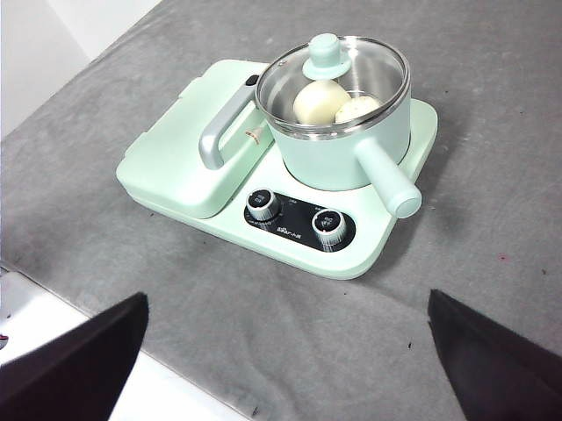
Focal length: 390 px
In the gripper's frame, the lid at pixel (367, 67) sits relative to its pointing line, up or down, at 0.059 m up.
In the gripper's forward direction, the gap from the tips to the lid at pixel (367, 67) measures 0.359 m.
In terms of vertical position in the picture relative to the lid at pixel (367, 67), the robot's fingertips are further down.
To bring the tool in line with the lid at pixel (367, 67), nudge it right.
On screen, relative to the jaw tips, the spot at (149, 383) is lower.
